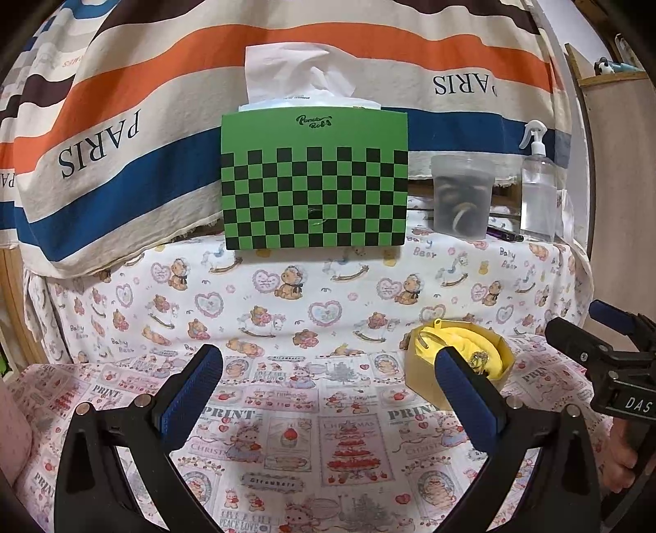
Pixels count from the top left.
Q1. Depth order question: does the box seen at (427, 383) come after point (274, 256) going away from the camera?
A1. no

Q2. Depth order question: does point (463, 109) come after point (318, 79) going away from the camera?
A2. yes

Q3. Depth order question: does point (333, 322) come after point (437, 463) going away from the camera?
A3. yes

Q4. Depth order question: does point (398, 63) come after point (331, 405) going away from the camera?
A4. yes

